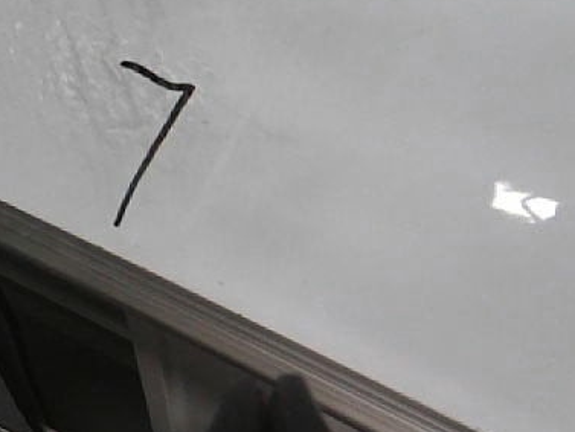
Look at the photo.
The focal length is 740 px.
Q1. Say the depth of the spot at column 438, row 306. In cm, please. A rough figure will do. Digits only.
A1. 27

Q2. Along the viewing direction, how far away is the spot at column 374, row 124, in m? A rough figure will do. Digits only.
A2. 0.28

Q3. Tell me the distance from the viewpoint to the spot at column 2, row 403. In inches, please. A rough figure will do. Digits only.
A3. 25

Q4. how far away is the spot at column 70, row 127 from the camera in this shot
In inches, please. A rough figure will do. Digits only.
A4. 13

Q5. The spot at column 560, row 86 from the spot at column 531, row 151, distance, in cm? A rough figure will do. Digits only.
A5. 2

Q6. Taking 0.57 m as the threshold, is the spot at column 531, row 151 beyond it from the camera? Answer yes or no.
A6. No

